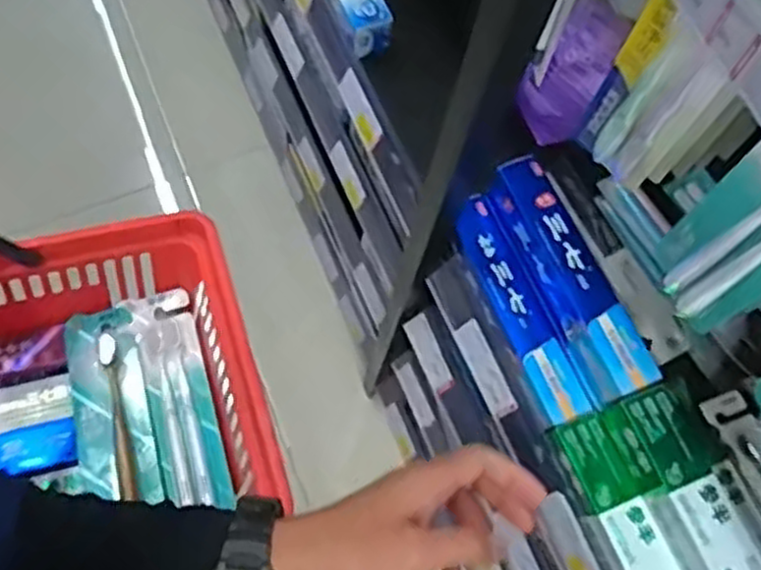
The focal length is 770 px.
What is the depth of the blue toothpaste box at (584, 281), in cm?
70.5
